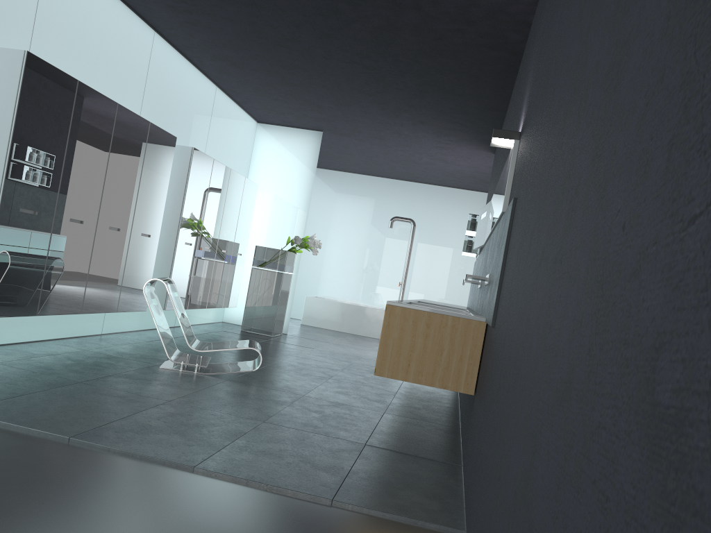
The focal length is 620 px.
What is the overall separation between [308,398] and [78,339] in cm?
288

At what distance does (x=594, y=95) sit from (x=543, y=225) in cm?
67

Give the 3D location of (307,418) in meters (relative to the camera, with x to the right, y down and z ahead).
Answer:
(-0.40, 1.14, 5.06)

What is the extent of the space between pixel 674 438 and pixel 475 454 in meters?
2.87

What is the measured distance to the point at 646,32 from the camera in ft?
3.85

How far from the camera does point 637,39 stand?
123 cm

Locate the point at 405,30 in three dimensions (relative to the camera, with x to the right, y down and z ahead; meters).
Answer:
(0.51, -2.54, 6.28)

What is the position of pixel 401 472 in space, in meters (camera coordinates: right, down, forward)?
(0.30, 1.27, 4.06)

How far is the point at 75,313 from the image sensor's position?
20.5 ft

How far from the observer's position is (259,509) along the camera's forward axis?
308 centimetres

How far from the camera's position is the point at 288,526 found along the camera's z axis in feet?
9.62

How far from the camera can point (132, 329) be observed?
8257mm

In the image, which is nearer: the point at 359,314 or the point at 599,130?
the point at 599,130

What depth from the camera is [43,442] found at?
349 centimetres

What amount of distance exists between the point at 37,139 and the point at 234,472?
357 centimetres

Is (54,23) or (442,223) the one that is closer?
(54,23)

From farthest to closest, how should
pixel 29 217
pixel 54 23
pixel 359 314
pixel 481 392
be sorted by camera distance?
pixel 359 314 → pixel 54 23 → pixel 29 217 → pixel 481 392

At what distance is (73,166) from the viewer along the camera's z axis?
582 cm

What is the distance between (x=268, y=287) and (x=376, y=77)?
420 centimetres

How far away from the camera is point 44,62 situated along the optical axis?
5.21m

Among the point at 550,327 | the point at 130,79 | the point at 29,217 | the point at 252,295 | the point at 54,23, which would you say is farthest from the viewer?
the point at 252,295

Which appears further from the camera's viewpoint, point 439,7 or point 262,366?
point 262,366

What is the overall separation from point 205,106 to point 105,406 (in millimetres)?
5994
